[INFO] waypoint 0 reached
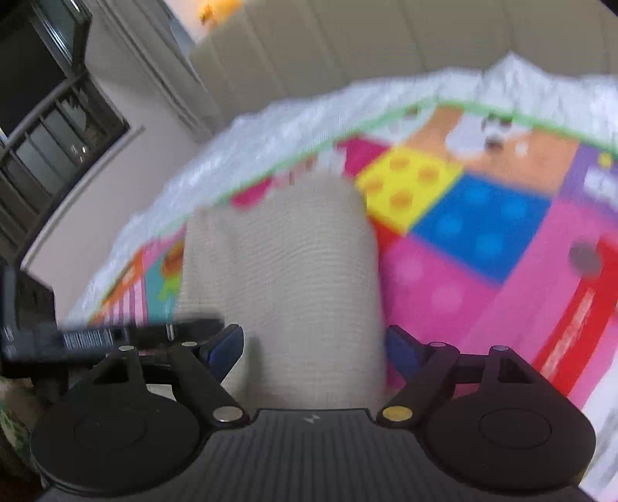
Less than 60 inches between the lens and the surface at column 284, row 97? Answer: Yes.
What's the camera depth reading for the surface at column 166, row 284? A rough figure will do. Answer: 14 inches.
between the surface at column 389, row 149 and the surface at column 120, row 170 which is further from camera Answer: The surface at column 120, row 170.
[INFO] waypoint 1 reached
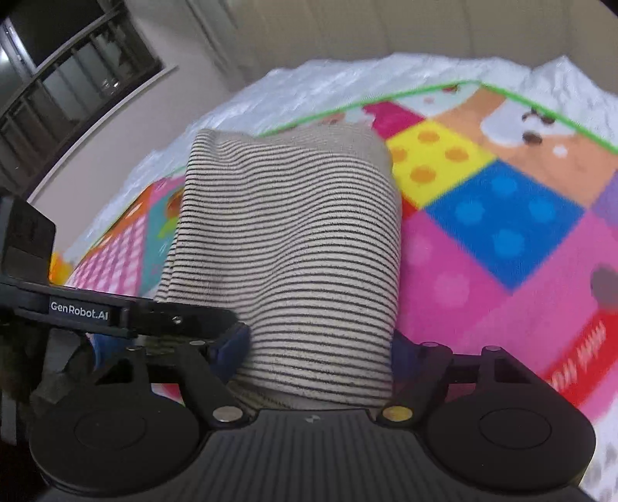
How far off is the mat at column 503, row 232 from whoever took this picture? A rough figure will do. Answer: 7 inches.
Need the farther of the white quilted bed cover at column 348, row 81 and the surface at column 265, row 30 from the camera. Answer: The surface at column 265, row 30.
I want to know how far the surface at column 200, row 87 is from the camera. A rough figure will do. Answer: 64 inches.
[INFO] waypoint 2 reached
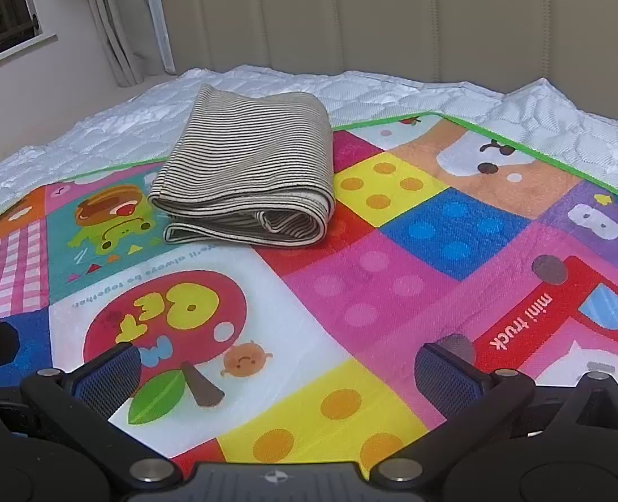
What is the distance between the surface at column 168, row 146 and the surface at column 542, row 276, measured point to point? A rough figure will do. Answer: 20 inches.
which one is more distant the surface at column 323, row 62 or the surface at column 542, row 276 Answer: The surface at column 323, row 62.
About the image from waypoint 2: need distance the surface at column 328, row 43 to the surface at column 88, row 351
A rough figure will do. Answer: 27 inches.
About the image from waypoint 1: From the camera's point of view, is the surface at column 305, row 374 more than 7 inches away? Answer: No.
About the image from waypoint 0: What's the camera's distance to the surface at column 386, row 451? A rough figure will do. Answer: 2 inches.
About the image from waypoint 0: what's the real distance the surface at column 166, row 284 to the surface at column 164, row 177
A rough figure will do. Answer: 63 inches.
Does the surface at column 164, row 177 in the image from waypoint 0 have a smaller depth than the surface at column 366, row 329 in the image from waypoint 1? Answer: No.
